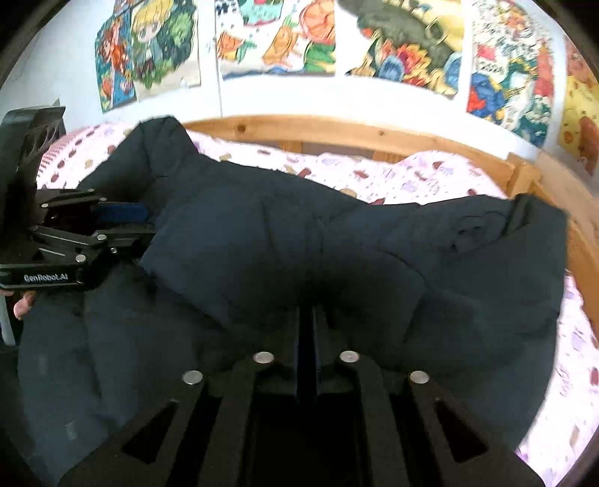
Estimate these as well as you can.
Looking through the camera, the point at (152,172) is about 20 cm away.
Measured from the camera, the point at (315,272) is 13 cm away.
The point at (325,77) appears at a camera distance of 35 cm.
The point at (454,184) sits 20 cm from the camera.
